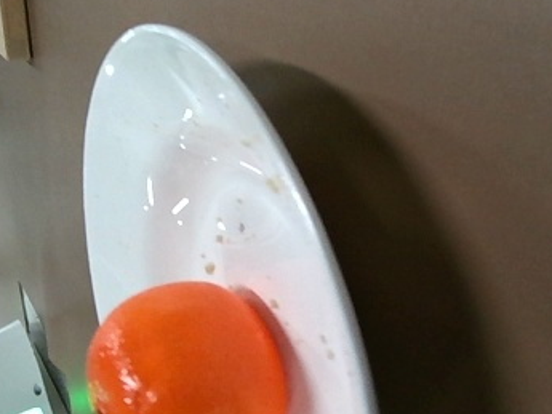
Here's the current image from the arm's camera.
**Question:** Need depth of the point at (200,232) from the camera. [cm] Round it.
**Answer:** From the lens, the point at (200,232) is about 25cm away.

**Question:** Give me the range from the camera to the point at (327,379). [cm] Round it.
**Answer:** The point at (327,379) sits 19cm from the camera.

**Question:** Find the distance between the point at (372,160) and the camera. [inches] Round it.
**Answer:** The distance between the lens and the point at (372,160) is 7in.

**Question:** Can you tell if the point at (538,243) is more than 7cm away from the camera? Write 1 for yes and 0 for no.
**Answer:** 1

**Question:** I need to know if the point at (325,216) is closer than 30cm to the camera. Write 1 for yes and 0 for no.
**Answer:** 1

